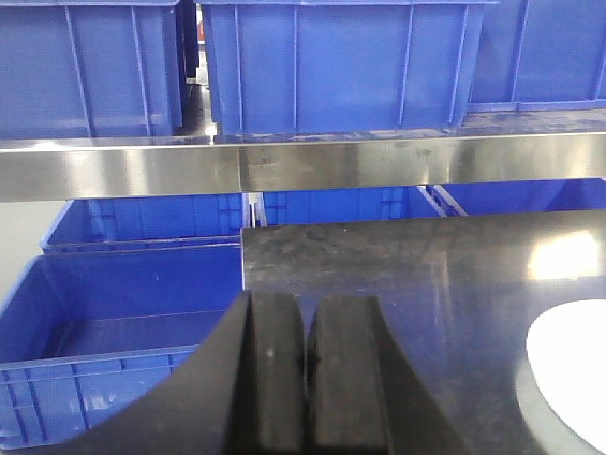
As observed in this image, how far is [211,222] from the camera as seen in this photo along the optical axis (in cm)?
145.8

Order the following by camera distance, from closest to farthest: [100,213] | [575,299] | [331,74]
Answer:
1. [575,299]
2. [331,74]
3. [100,213]

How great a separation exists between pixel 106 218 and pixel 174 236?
18.2 centimetres

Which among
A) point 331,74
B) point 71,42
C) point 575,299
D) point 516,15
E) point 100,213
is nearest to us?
point 575,299

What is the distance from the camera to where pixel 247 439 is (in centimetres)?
7.9

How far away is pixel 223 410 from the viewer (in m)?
0.07

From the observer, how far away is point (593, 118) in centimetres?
71.4

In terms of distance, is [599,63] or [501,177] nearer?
[501,177]

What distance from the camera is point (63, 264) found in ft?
3.50

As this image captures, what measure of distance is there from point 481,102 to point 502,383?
1.588ft

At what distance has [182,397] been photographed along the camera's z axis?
77 millimetres

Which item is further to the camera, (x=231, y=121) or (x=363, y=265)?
(x=231, y=121)

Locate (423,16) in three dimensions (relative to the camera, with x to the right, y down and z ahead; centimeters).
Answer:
(13.8, -24.3, 60.9)

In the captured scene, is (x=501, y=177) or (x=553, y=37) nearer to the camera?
(x=501, y=177)

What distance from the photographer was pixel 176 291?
1136 millimetres

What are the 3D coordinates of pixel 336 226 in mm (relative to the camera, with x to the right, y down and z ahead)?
(39, -1, 627)

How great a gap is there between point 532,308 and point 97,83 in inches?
19.82

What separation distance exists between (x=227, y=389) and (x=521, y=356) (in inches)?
15.93

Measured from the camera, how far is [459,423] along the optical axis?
368 mm

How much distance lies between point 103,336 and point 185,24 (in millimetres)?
674

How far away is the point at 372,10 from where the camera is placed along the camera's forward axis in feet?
1.96

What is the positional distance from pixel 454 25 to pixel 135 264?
2.533ft

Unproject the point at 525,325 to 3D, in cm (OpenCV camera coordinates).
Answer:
(19.2, 8.5, 46.7)
